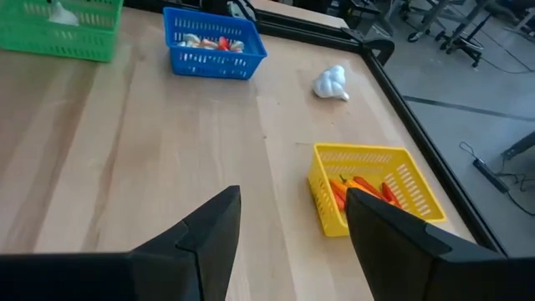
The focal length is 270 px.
For alignment with the green tray at (58, 29), the direction of travel is left.
The depth of the green tray at (58, 29) is 13.5 in.
To line the gripper up with the blue tray at (213, 42), it needs to move 4.2 in left.
The arm's lateral step to align the jaws with the yellow tray at (376, 188) is 5.8 in right.
The forward offset of the yellow tray at (376, 188) from the gripper's fingertips along the gripper's pointing direction is 10.1 in.
